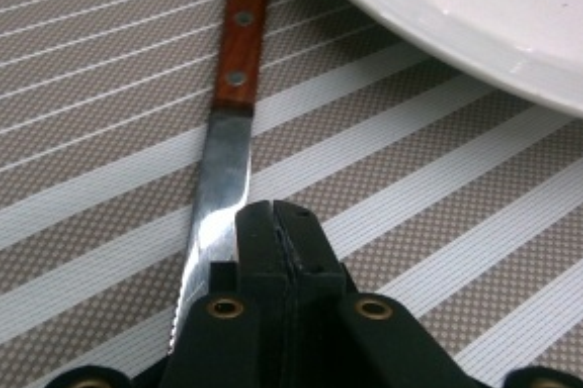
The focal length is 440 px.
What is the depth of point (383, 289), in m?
0.112
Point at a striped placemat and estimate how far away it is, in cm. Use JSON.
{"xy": [31, 71], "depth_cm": 13.8}
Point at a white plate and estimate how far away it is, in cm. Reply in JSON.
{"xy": [549, 31], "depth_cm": 15.5}
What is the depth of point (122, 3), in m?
0.157
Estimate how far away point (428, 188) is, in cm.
12.8
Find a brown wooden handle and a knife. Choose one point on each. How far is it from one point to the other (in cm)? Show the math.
Brown wooden handle: at (239, 95), depth ≈ 13.1 cm
Knife: at (225, 164), depth ≈ 11.8 cm
Difference in the image plane ≈ 2.2 cm
Depth difference = 13.1 - 11.8 = 1.3 cm
Total distance = √(difference in the image plane² + depth difference²) = √(2.2² + 1.3²) = 2.6 cm
